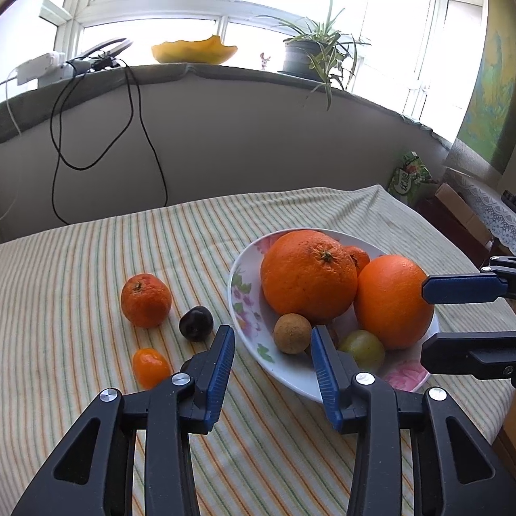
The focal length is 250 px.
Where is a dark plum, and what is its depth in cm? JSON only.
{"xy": [196, 323], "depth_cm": 16.0}
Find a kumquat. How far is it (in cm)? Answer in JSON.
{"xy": [152, 366], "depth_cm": 12.9}
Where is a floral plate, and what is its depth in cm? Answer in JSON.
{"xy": [242, 283], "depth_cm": 18.1}
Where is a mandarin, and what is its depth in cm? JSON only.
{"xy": [145, 300], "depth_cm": 15.2}
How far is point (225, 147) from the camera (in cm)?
47.2
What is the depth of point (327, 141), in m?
0.575
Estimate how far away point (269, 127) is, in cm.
48.4
